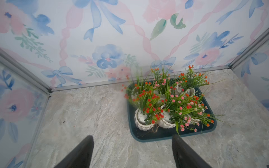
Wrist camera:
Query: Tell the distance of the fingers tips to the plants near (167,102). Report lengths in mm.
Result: Approximately 280mm
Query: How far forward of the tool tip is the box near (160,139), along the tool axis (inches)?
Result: Approximately 6in
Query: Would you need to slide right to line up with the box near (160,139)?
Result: Yes
